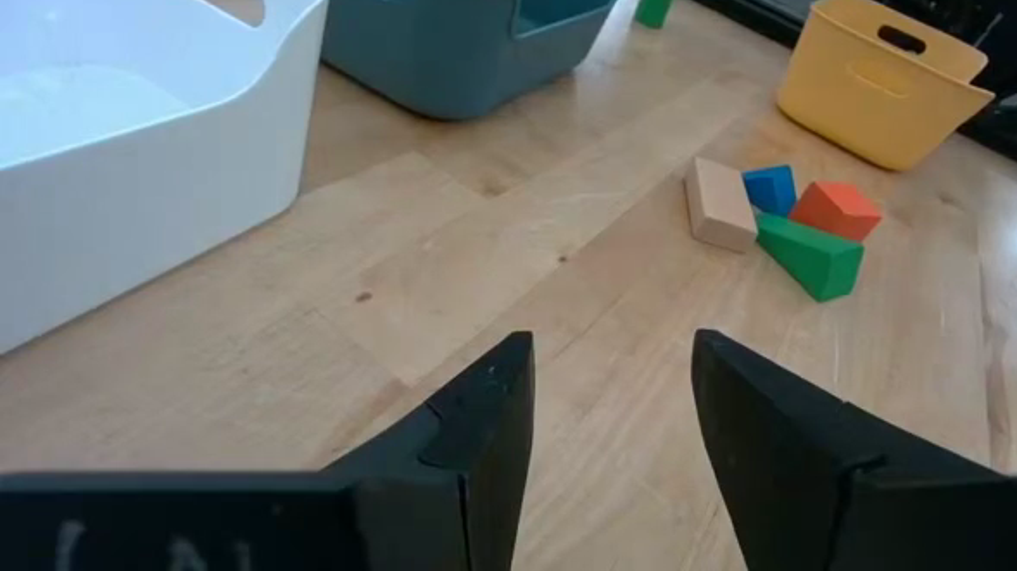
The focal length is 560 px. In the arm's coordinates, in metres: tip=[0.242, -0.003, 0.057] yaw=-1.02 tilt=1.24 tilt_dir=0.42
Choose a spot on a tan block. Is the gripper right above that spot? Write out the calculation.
Tan block: at (722, 219)
Spot straight below the gripper: (512, 513)
Gap right in the picture ≈ 0.092 m
Gap up in the picture ≈ 0.151 m
Picture right, in the arm's axes = (cos(yaw), sin(yaw)) = (cos(-1.02), sin(-1.02)) = (0.523, -0.852)
Picture up, in the arm's axes = (-sin(yaw), cos(yaw)) = (0.852, 0.523)
Move = gap right · picture right + gap up · picture up = 0.092 · (0.523, -0.852) + 0.151 · (0.852, 0.523) = (0.177, 0.001) m
Target = tip + move = (0.242, -0.003) + (0.177, 0.001) = (0.419, -0.002) m
Length of the move = √(0.177² + 0.001²) = 0.177 m
Lined up (within 0.02 m)? 0.177 ≥ 0.02, so no
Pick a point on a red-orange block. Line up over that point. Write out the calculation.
Red-orange block: at (834, 207)
Spot straight below the gripper: (512, 513)
Gap right in the picture ≈ 0.154 m
Gap up in the picture ≈ 0.170 m
Picture right, in the arm's axes = (cos(yaw), sin(yaw)) = (cos(-1.02), sin(-1.02)) = (0.523, -0.852)
Picture up, in the arm's axes = (-sin(yaw), cos(yaw)) = (0.852, 0.523)
Move = gap right · picture right + gap up · picture up = 0.154 · (0.523, -0.852) + 0.170 · (0.852, 0.523) = (0.225, -0.042) m
Target = tip + move = (0.242, -0.003) + (0.225, -0.042) = (0.467, -0.045) m
Length of the move = √(0.225² + (-0.042)²) = 0.229 m
Lined up already (within 0.02 m)? 0.229 ≥ 0.02, so no
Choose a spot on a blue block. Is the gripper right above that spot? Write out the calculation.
Blue block: at (769, 183)
Spot straight below the gripper: (512, 513)
Gap right in the picture ≈ 0.133 m
Gap up in the picture ≈ 0.201 m
Picture right, in the arm's axes = (cos(yaw), sin(yaw)) = (cos(-1.02), sin(-1.02)) = (0.523, -0.852)
Picture up, in the arm's axes = (-sin(yaw), cos(yaw)) = (0.852, 0.523)
Move = gap right · picture right + gap up · picture up = 0.133 · (0.523, -0.852) + 0.201 · (0.852, 0.523) = (0.241, -0.008) m
Target = tip + move = (0.242, -0.003) + (0.241, -0.008) = (0.483, -0.011) m
Length of the move = √(0.241² + (-0.008)²) = 0.241 m
Lined up (within 0.02 m)? 0.241 ≥ 0.02, so no
